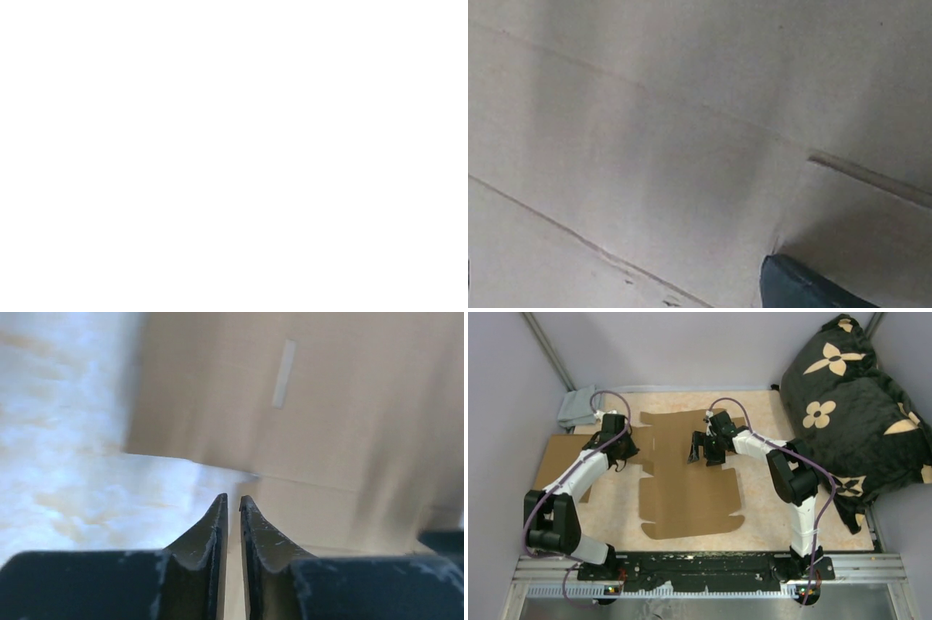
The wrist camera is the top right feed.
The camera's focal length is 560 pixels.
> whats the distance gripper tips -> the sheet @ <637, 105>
4.7 centimetres away.
